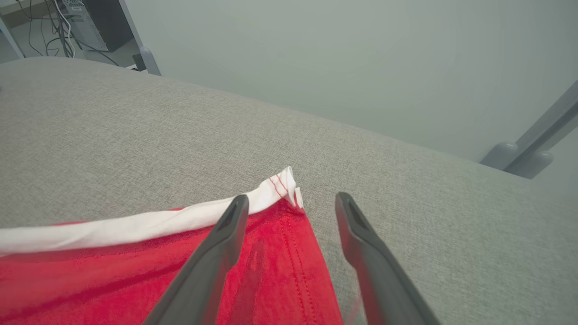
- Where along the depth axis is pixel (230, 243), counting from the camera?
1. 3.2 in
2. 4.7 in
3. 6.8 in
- 1
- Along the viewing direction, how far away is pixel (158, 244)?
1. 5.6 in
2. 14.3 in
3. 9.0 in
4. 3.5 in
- 1
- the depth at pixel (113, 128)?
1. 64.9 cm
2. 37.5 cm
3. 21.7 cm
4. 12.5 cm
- 3
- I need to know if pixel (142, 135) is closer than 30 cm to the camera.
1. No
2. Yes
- 2
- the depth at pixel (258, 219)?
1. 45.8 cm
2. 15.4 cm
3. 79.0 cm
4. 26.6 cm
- 2
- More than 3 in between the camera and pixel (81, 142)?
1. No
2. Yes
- 2
